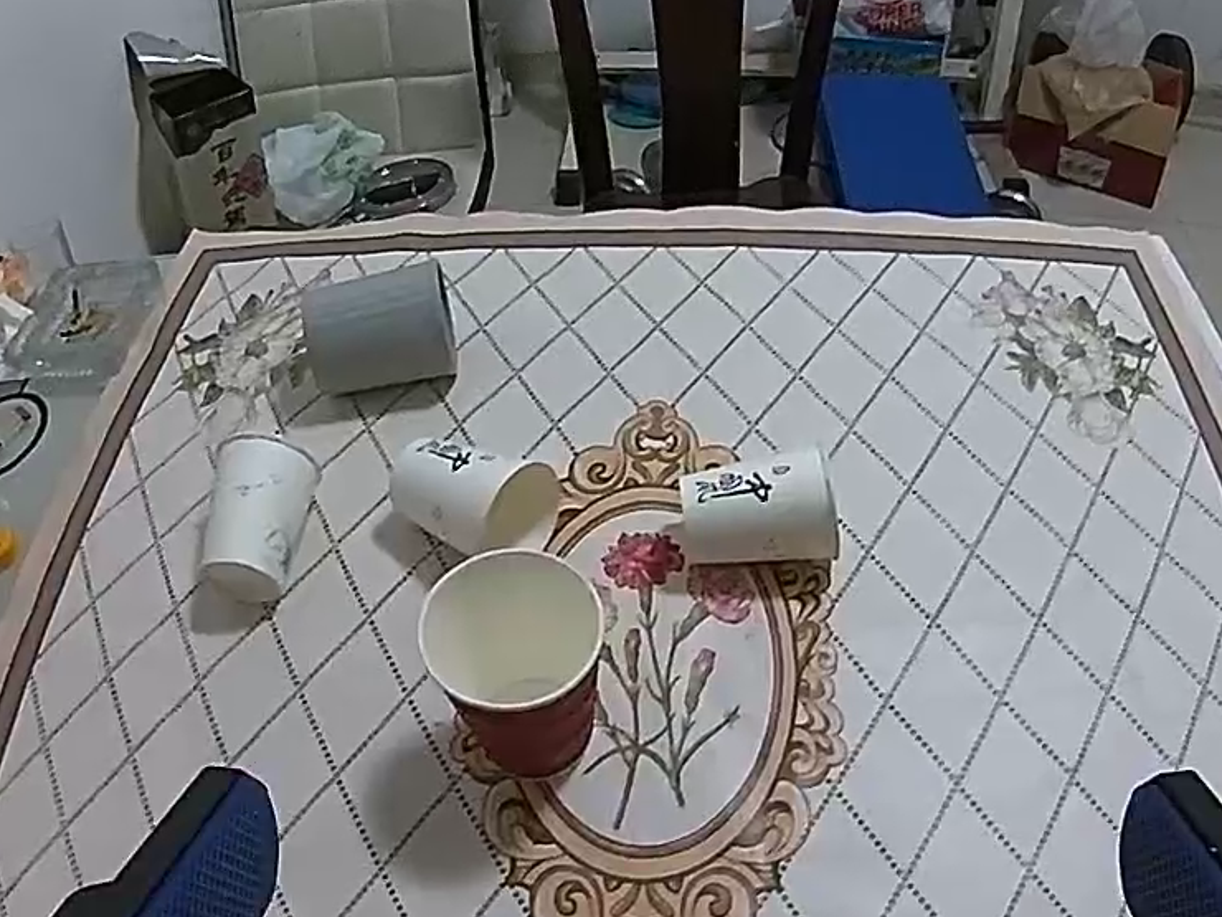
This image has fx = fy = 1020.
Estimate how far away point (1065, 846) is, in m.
0.496
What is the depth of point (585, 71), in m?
1.335
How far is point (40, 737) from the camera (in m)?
0.525
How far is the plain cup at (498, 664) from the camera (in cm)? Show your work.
True size ≈ 8.0 cm
Endpoints: (425, 664), (596, 664)
Size in pixels = 596 − 425 = 171 px
Depth = focal length × true size ÷ size in pixels = 1020 × 8.0 ÷ 171 = 47.7 cm
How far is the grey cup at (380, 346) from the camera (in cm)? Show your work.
True size ≈ 7.9 cm
Endpoints: (368, 276), (388, 386)
Size in pixels = √((388 − 368)² + (386 − 276)²) = 112 px
Depth = focal length × true size ÷ size in pixels = 1020 × 7.9 ÷ 112 = 71.9 cm
